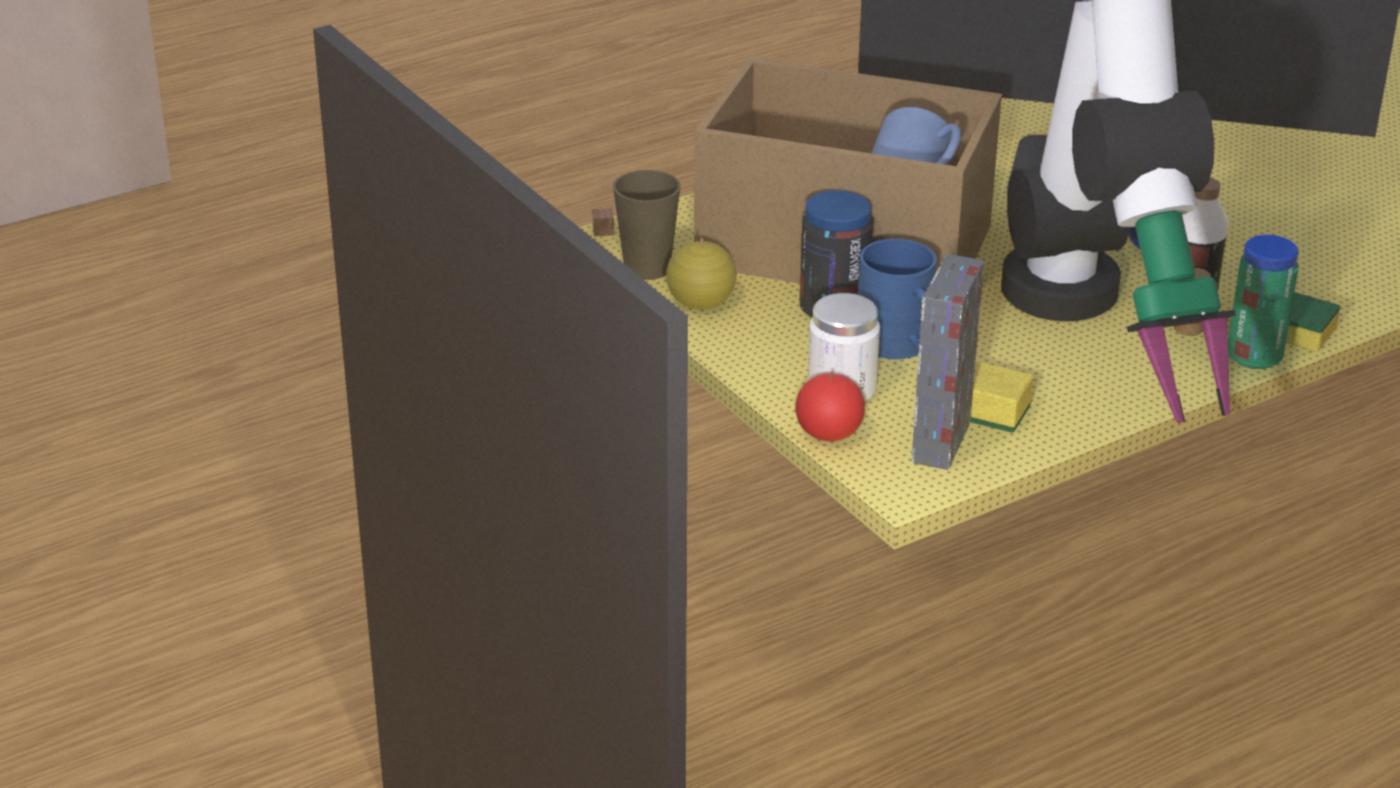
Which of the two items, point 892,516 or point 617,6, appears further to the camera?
point 617,6

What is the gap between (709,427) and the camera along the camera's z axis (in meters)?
3.694

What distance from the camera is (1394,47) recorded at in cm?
311.7

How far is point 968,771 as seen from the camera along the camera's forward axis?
3019 mm

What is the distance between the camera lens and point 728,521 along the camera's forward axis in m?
3.481

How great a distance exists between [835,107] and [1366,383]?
60.21 inches

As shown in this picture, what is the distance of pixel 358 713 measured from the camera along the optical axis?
10.196 feet

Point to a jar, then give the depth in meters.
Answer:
[1263,301], 2.380 meters

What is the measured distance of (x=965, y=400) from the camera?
2.285 m

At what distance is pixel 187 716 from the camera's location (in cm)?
310.0

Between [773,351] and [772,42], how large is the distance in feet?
8.486

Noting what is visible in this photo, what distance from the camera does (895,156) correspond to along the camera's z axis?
2512mm

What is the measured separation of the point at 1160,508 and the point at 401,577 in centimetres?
136.1

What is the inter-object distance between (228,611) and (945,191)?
1.362 meters

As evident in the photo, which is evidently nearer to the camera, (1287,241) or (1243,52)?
(1287,241)

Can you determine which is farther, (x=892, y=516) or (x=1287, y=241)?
(x=1287, y=241)

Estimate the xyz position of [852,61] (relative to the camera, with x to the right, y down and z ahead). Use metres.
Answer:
(0.323, -0.704, 4.862)

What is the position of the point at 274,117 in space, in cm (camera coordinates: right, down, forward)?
(-85.6, -55.6, 462.1)

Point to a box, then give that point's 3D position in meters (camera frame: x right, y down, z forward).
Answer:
(947, 361), at (0.237, -0.031, 2.204)
